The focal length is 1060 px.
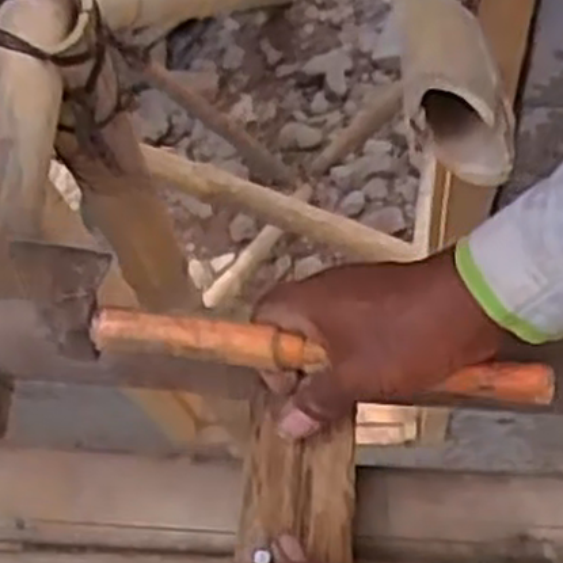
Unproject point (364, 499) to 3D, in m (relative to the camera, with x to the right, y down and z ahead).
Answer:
(0.046, 0.120, 0.576)

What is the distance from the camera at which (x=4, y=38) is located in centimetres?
78.8

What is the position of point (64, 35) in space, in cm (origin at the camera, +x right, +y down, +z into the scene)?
(-16.2, -18.4, 82.4)

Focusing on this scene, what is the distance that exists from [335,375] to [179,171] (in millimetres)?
958

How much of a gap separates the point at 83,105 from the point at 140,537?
371 millimetres

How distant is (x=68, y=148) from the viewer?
35.46 inches

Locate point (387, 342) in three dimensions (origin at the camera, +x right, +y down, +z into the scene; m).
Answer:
(0.050, 0.029, 0.497)

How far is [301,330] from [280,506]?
0.092 m

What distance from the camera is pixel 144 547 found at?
58.5 centimetres

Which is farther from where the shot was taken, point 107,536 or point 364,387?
point 107,536

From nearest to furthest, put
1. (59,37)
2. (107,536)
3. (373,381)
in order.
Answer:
1. (373,381)
2. (107,536)
3. (59,37)

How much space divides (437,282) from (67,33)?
453 millimetres

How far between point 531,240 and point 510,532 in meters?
0.193

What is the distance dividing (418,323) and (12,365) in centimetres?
26.4

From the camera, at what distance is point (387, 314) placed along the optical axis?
0.488m

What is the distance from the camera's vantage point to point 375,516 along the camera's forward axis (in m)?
0.571

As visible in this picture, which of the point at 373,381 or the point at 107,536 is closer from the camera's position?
the point at 373,381

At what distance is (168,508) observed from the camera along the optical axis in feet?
1.921

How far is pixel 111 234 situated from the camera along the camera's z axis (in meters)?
1.173

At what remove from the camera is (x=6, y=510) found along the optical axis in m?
0.590

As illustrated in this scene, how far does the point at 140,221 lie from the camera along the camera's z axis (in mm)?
1172

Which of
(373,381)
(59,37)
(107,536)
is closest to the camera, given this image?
(373,381)
